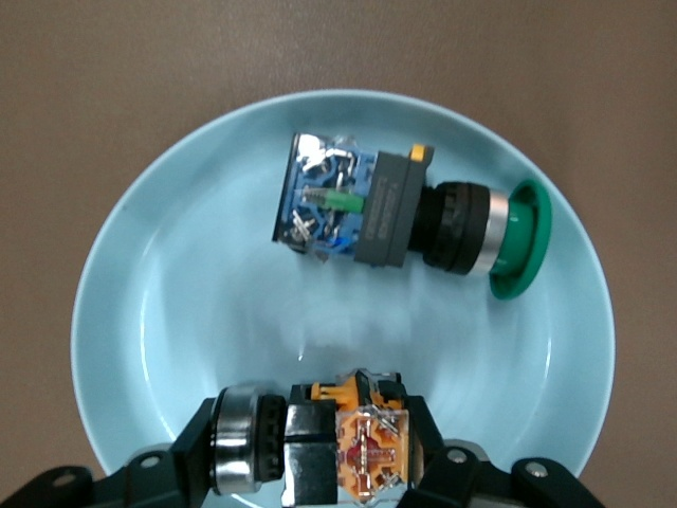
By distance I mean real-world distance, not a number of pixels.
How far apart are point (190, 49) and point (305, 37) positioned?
4.0cm

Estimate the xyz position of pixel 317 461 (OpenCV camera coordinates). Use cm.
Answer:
(-0.7, 6.3, 12.7)

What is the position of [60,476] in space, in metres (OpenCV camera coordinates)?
(-0.070, 0.054, 0.101)

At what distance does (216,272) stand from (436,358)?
90 millimetres

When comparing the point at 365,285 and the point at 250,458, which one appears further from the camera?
the point at 365,285

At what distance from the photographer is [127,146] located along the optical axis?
0.15 m

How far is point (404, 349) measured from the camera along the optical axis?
0.516 feet

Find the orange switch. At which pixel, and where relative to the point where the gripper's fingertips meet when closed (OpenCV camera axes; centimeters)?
[365, 450], offset (1.8, -0.1, -3.3)

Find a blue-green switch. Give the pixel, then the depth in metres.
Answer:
(403,212), 0.118 metres

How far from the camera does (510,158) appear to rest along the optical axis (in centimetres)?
12.7

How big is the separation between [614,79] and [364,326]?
0.12 m

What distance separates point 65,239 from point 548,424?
196 millimetres

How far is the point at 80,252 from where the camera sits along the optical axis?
15.4 cm

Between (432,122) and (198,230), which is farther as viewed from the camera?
(198,230)

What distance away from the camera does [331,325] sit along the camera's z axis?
15.6 centimetres

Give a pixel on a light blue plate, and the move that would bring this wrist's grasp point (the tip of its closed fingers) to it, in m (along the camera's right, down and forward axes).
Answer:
[159, 318], offset (-0.059, -0.040, -0.009)

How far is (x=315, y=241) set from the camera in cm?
12.2

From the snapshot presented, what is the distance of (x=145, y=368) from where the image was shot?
158 millimetres

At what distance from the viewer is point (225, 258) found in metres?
0.15
